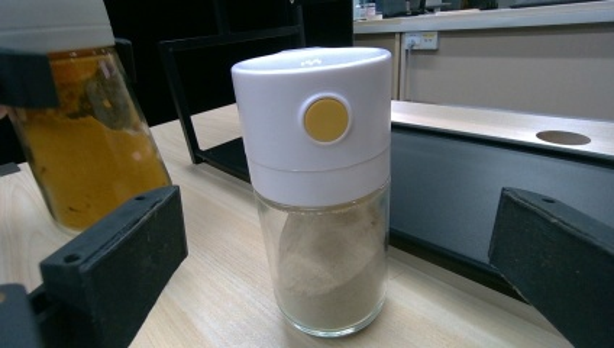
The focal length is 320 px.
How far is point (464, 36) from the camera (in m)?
1.354
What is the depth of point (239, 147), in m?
0.425
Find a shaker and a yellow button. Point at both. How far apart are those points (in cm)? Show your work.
Shaker: pixel (312, 92), depth ≈ 10.7 cm
Yellow button: pixel (326, 119), depth ≈ 11.1 cm
Difference in the image plane ≈ 1.0 cm
Depth difference = 11.1 - 10.7 = 0.4 cm
Straight-line distance = √(difference in the image plane² + depth difference²) = √(1.0² + 0.4²) = 1.1 cm
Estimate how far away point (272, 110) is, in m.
0.113
